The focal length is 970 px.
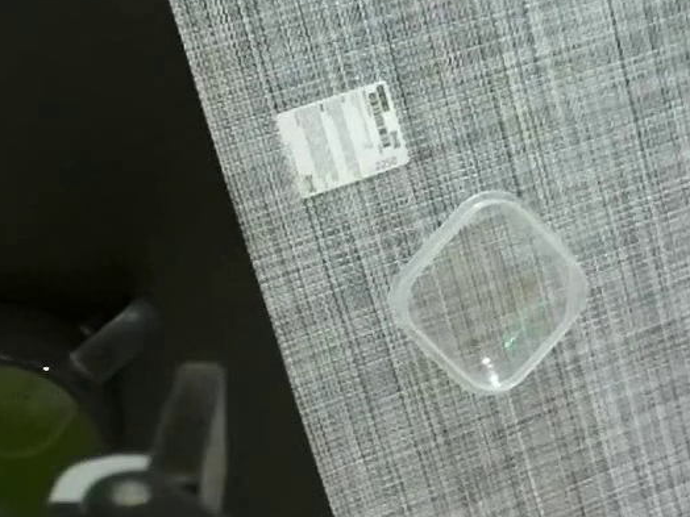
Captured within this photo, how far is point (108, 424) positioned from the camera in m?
0.393

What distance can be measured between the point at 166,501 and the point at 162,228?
38.7cm

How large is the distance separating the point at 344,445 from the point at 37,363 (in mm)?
208

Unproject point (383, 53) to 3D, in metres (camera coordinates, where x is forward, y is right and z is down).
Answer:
(0.510, 0.020, -0.107)

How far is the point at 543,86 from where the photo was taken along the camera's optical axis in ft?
1.762

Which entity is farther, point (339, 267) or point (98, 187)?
point (339, 267)

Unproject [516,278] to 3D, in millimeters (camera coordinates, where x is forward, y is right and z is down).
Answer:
(546, 95, 11)

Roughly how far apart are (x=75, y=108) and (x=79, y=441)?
0.569ft

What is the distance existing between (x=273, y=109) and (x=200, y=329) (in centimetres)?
12.0

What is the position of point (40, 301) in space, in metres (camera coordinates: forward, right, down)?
(0.477, -0.153, 0.022)

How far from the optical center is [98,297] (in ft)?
1.589

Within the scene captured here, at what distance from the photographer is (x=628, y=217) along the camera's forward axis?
1.845 ft

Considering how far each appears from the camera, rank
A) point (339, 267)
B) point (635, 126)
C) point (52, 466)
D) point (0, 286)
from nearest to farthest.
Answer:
point (52, 466)
point (0, 286)
point (339, 267)
point (635, 126)

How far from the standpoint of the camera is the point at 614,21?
0.544 meters

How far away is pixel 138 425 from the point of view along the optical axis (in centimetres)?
50.0

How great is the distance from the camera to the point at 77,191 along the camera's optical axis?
1.558 ft

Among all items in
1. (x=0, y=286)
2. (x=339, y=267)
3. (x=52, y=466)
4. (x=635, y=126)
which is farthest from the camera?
(x=635, y=126)

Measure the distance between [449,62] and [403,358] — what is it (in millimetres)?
162

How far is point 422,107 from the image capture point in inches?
20.45

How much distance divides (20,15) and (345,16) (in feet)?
0.527

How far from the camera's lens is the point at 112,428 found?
1.301ft

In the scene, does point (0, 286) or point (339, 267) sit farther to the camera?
point (339, 267)

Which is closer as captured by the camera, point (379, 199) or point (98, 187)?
point (98, 187)
